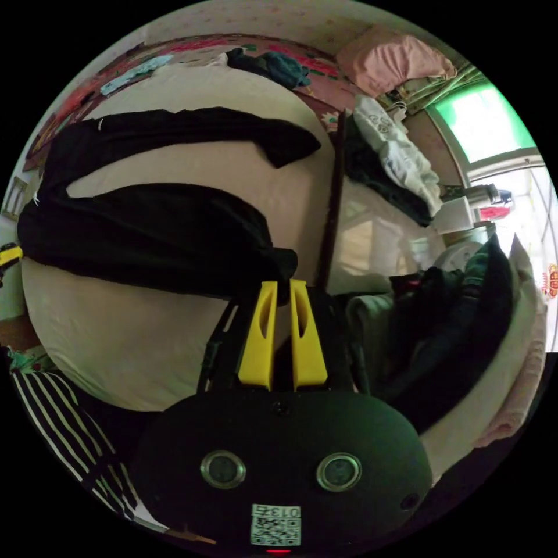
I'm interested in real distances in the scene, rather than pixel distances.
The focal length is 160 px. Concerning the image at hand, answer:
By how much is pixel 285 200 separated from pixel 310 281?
18.7cm

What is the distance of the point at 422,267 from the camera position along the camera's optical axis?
1.370 feet

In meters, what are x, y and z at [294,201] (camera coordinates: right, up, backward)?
(0.030, 0.184, -0.338)

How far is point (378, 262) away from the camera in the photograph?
13.44 inches

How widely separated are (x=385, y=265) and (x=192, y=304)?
43.6 centimetres

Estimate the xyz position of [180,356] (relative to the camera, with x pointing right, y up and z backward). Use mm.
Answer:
(-210, -151, -283)

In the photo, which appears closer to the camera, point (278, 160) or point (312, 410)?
point (312, 410)

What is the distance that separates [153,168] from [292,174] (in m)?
0.33

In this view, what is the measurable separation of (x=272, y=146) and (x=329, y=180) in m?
0.17

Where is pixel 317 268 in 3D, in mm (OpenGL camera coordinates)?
(82, 35, -355)

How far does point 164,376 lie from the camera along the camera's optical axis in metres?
0.27

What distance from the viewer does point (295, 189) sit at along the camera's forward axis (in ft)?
1.11

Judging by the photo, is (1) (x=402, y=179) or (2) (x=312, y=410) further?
(1) (x=402, y=179)

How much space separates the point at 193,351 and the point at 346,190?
47.6cm

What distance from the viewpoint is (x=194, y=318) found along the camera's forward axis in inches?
11.33

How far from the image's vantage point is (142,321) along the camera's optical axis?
25.5cm

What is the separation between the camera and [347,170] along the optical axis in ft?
0.98

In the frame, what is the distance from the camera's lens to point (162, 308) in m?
0.27

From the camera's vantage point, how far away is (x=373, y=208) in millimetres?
338

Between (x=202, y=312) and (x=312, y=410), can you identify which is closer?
(x=312, y=410)

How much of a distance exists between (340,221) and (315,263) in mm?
105
